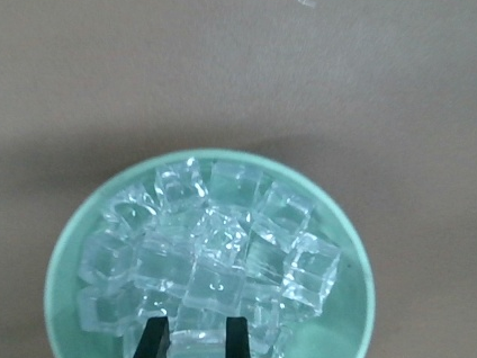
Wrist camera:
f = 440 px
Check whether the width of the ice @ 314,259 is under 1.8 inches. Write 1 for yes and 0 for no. 1
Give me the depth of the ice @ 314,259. 7.5 inches
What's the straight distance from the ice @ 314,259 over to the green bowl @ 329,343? 1.5 inches
